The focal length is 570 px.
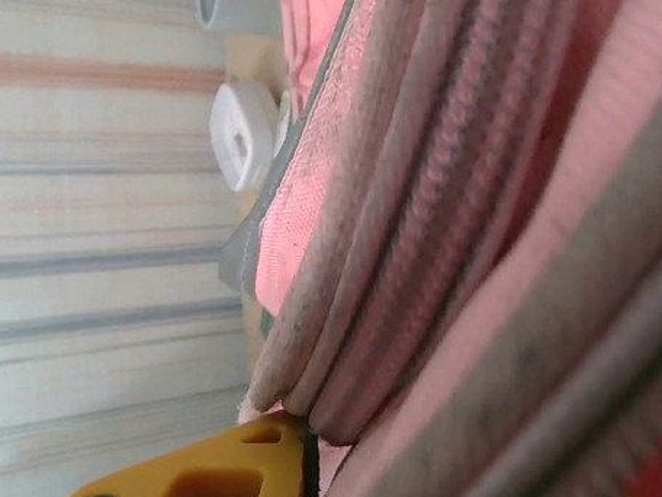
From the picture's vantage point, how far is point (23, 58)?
2.149 feet

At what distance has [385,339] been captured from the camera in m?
0.07

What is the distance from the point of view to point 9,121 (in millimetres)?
650

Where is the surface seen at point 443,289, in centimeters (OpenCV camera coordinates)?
(1.3, 0.5, 6.7)

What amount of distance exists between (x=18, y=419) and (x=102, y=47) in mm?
442

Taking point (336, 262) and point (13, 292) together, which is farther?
point (13, 292)

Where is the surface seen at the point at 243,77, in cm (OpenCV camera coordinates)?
(-9.8, -19.1, 63.6)

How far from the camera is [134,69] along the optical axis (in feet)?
2.32

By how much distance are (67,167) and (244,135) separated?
0.875 feet

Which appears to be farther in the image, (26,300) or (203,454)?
(26,300)

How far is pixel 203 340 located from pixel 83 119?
0.31 metres

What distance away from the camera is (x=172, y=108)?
72.8cm

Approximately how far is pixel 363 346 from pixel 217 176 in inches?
27.75

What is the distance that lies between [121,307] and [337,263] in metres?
0.69

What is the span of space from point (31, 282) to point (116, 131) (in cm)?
20.2

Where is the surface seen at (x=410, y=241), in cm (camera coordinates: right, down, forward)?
(0.9, -0.1, 6.6)

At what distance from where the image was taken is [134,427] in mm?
707

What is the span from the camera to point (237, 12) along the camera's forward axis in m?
0.47

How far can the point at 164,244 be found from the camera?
724mm

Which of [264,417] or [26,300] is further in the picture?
[26,300]

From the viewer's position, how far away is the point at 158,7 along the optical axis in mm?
719
